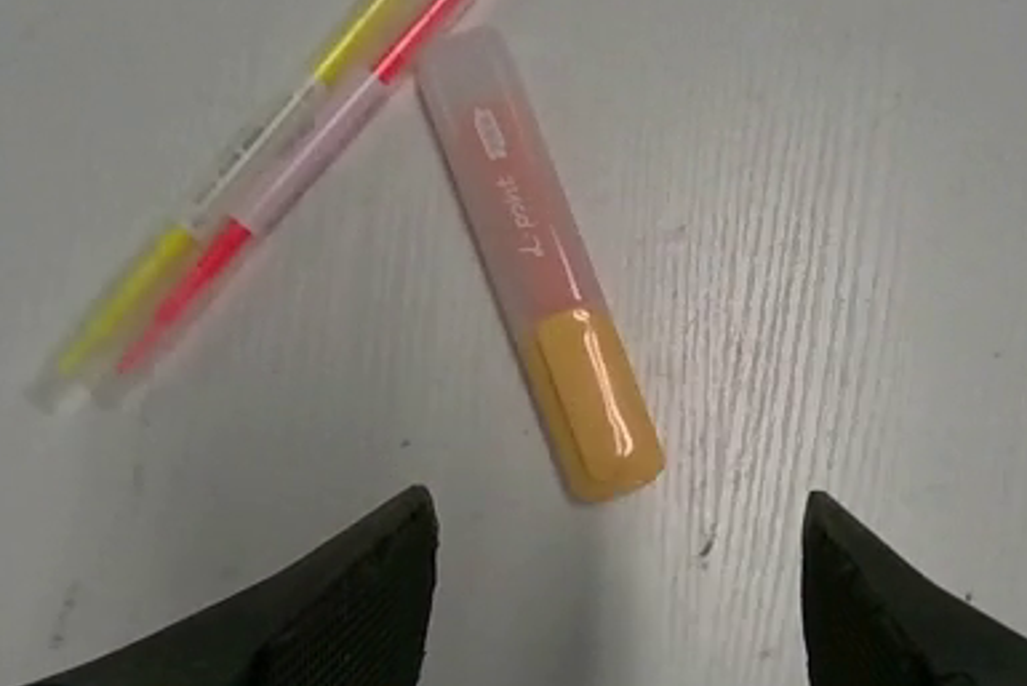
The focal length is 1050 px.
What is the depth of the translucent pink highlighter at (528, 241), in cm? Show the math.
Real size ≈ 11.9 cm
Endpoints: (452, 33), (622, 494)
Apparent size = √((622 - 452)² + (494 - 33)²) = 491 px
Depth = focal length × real size / apparent size = 1050 × 11.9 / 491 = 25.4 cm
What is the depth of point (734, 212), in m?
0.268
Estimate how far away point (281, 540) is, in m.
0.251
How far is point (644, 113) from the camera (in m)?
0.267
